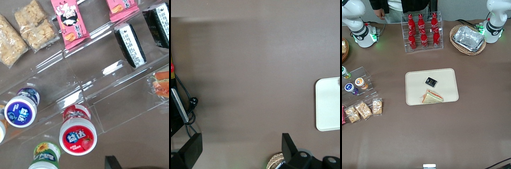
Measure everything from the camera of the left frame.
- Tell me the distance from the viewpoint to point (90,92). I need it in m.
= 0.510
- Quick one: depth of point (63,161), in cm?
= 56.3
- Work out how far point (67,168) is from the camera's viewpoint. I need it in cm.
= 56.8
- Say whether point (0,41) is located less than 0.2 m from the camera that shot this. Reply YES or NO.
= NO
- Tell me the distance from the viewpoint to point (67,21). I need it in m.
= 0.405
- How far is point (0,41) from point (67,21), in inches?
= 6.3
